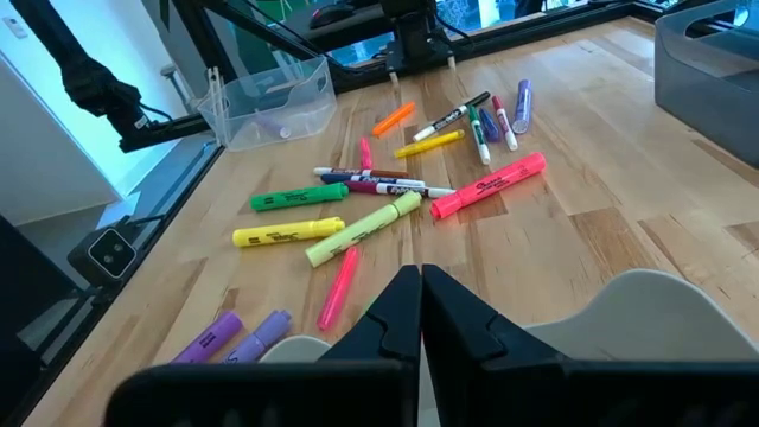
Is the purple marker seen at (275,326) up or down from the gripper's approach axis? down
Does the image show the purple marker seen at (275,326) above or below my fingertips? below
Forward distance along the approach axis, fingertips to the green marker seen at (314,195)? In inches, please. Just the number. 12.4
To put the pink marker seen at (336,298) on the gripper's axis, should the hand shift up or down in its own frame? down
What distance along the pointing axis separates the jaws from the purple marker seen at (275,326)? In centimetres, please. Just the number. 14.4
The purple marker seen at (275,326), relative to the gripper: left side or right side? left
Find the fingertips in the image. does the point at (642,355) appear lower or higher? lower
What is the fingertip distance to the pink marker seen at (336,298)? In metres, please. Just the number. 0.207
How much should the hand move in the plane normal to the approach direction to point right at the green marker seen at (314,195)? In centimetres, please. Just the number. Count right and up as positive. [-9.3, -7.5]
